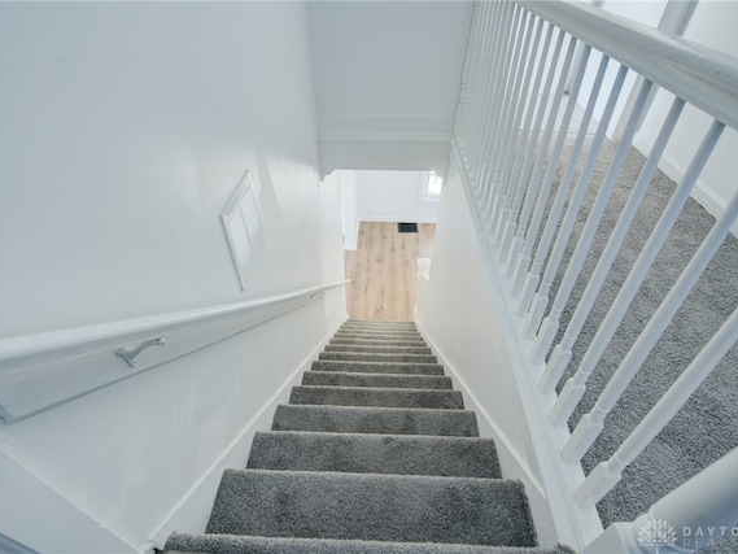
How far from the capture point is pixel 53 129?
0.59 m

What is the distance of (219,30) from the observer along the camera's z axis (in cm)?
118

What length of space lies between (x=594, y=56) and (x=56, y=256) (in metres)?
3.84

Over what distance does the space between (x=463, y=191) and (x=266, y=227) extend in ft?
4.25

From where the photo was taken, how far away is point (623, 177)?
7.73ft

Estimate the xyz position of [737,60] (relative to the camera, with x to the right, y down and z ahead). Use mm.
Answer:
(495, -291, 498)

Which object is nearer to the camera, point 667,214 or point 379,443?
point 667,214

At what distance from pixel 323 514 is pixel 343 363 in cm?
164

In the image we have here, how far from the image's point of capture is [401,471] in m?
1.37

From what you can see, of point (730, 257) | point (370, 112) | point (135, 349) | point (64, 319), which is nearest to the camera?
point (64, 319)

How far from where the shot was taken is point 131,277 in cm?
79

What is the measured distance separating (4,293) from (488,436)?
5.06ft

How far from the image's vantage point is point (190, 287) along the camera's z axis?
1038 millimetres

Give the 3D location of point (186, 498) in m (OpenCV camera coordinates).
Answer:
(-0.52, 0.63, 1.04)

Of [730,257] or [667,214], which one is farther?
[730,257]

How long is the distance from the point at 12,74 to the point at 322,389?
1.85m

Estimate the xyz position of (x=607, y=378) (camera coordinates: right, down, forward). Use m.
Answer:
(0.80, 0.34, 1.24)

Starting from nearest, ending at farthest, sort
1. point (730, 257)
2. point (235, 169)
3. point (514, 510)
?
point (514, 510), point (235, 169), point (730, 257)

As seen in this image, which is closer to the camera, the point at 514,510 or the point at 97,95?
the point at 97,95

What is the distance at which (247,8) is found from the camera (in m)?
1.42

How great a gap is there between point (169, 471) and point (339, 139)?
2.90 metres

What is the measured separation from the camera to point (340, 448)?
143 cm

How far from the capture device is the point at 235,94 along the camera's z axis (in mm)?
1317
